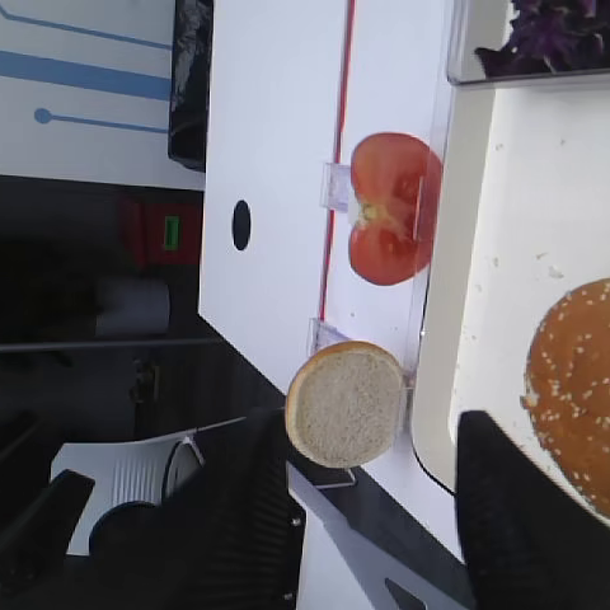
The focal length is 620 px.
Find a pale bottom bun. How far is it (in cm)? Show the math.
Location: (347, 393)
Edges: (345, 342), (345, 467)
Size in the image = 467 − 342 = 125 px
Actual size ≈ 8.7 cm
Depth = focal length × actual size ÷ size in the image = 620 × 8.7 ÷ 125 = 43.2 cm
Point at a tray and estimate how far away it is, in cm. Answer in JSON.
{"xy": [604, 178], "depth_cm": 30.1}
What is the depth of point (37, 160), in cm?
142.1
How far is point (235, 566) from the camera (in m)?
0.08
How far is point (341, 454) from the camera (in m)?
0.42
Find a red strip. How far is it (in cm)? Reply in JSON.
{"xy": [331, 240], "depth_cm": 54.4}
